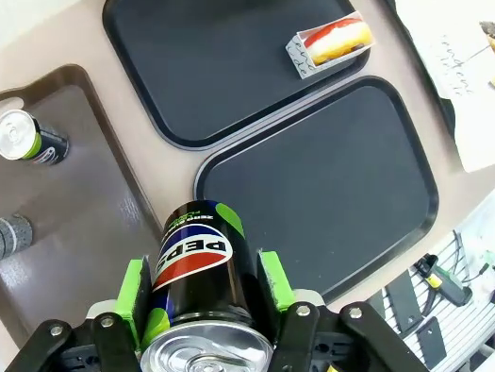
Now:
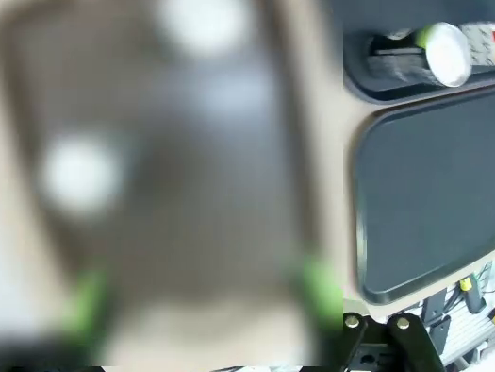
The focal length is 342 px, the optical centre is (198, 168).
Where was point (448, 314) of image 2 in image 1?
[431, 316]
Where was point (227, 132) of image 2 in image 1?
[90, 206]
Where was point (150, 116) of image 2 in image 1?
[37, 207]
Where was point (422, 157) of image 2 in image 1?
[274, 179]
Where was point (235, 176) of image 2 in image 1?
[105, 237]
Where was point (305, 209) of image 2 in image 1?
hidden
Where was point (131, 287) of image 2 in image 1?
hidden
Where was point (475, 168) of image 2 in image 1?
[350, 169]
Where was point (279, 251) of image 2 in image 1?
hidden
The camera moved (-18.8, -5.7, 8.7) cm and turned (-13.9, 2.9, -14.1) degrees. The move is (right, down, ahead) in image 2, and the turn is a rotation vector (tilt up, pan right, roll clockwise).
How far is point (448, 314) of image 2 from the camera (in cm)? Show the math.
Match in image 1: (431, 316)
Lens distortion: too large to triangulate
Depth ≈ 62.6 cm
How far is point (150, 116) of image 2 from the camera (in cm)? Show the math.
Match in image 1: (37, 207)
Lens distortion: too large to triangulate
Depth ≈ 32.6 cm
